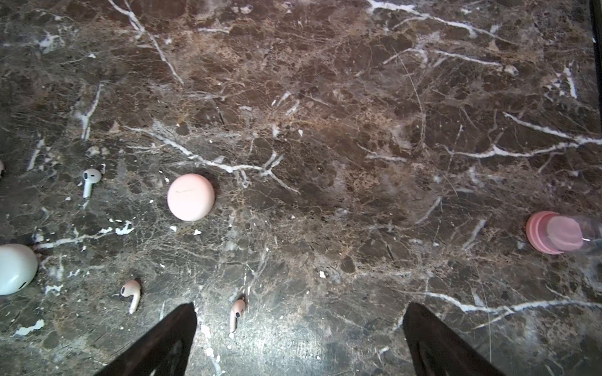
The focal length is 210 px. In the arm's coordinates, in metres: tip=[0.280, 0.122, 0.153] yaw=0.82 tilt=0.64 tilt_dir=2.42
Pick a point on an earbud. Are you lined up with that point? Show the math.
Earbud: pixel (130, 289)
Spot straight below the gripper: (299, 266)
Offset right in the picture ≈ -0.183 m
Offset up in the picture ≈ -0.019 m
Picture right, in the arm's axes = (cos(yaw), sin(yaw)) = (cos(0.82), sin(0.82)) = (0.682, 0.731)
Picture up, in the arm's axes = (-sin(yaw), cos(yaw)) = (-0.731, 0.682)
Move = offset right * picture right + offset up * picture up = -0.183 * (0.682, 0.731) + (-0.019) * (-0.731, 0.682) = (-0.111, -0.147) m
Goal = tip + move = (0.280, 0.122) + (-0.111, -0.147) = (0.169, -0.025) m
Distance to move = sqrt((-0.111)^2 + (-0.147)^2) = 0.184 m
Lined up (within 0.02 m)? 0.184 >= 0.02, so no
